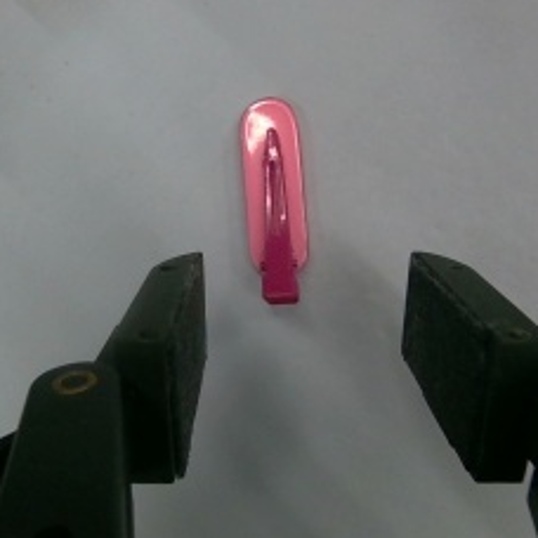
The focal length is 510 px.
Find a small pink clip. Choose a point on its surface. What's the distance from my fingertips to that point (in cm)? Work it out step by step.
Where the fingertips would meet: at (306, 296), depth: about 11.2 cm
Small pink clip: at (267, 130), depth: about 13.0 cm
Forward = object depth - fingertip depth = 13.0 - 11.2 = 1.8 cm
Right of the fingertips: about -0.8 cm
Down from the fingertips: about -4.1 cm
Straight-line distance = sqrt(forward^2 + right^2 + down^2) = sqrt(1.8^2 + (-0.8)^2 + (-4.1)^2) = 4.5 cm
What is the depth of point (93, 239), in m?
0.138
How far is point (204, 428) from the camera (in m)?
0.134
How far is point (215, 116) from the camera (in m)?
0.136
